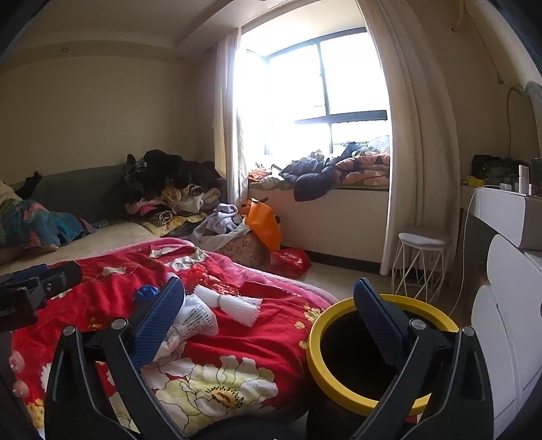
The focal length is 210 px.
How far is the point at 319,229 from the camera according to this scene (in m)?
1.73

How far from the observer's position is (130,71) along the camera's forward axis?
172.0 centimetres

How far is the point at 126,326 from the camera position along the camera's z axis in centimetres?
6.3

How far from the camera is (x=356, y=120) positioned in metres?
1.96

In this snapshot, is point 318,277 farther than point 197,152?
No

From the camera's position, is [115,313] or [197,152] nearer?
[115,313]

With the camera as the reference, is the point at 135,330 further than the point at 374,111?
No

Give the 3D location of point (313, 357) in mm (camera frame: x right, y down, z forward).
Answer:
(58, 181, 230)

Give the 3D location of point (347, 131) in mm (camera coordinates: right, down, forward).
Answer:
(866, -1015, 2061)

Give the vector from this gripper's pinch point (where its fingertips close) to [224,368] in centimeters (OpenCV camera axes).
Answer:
(-6.5, 17.0, 10.6)

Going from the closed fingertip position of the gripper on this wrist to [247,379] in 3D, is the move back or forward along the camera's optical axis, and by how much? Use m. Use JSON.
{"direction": "forward", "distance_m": 0.086}

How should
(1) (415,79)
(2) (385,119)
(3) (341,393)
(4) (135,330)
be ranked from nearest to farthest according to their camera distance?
(4) (135,330) < (3) (341,393) < (1) (415,79) < (2) (385,119)

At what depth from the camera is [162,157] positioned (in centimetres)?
176.4

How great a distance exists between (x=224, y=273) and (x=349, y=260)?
1.37 meters

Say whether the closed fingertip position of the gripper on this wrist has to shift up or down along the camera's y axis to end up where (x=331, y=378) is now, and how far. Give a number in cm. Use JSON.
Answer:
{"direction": "down", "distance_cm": 15.3}

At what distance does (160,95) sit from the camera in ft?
7.11

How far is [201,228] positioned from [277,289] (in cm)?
135.8

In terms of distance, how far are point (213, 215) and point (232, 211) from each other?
6.64 inches

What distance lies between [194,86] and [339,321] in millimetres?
3388

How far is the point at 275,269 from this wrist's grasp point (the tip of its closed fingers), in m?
1.58

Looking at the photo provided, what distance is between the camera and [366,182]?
54.71 inches

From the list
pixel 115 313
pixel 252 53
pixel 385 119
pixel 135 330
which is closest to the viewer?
pixel 135 330

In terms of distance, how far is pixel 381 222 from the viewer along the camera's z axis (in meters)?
1.38

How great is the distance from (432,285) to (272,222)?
133.1cm

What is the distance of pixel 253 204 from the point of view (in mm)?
1720

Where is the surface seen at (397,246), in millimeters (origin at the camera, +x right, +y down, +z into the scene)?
(804, 155, 1130)

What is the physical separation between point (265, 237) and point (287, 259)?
0.870ft
